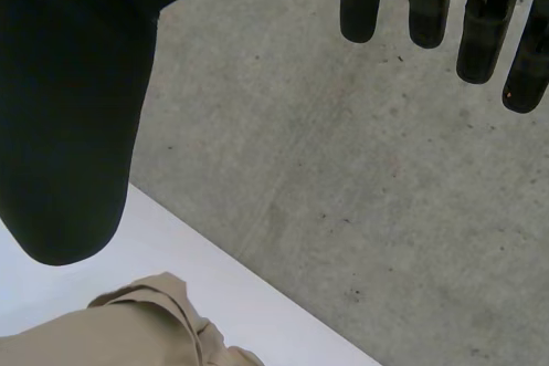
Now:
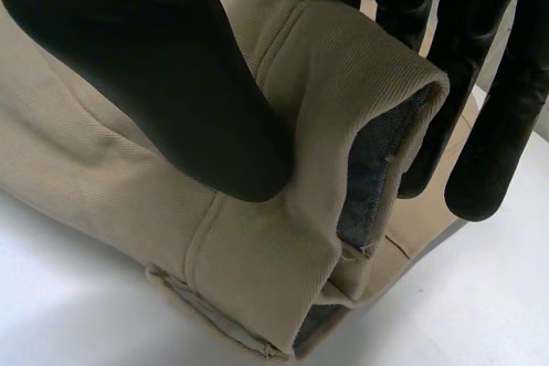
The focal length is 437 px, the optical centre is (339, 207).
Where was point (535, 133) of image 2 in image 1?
[293, 304]
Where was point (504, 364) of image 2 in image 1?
out of view
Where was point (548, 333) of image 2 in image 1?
out of view
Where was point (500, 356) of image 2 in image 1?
out of view
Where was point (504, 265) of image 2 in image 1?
out of view
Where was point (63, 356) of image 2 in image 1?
out of view
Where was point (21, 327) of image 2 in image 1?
out of view
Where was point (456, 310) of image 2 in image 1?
out of view
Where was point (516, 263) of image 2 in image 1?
out of view
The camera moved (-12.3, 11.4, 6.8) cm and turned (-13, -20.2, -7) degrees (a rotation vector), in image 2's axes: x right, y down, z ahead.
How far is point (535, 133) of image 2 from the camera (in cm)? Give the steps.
In image 1: (293, 304)
Lens distortion: small
Corrected for the turn = (293, 304) rotated by (13, 20.2, 7) degrees = (444, 207)
Shift in x = 444 - 535 = -91 px
Pixels from centre = 444 - 339 = 105 px
Depth = (focal length * move right - pixels from centre * move ahead) / shift = (437 * (-12.3) - 105 * 6.8) / (-91) = (-5375.1 - 714) / (-91) = -6089.1 / (-91) = 66.9 cm
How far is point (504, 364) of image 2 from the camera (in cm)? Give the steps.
In image 1: out of view, so can't triangulate
Depth ~ 22.4 cm
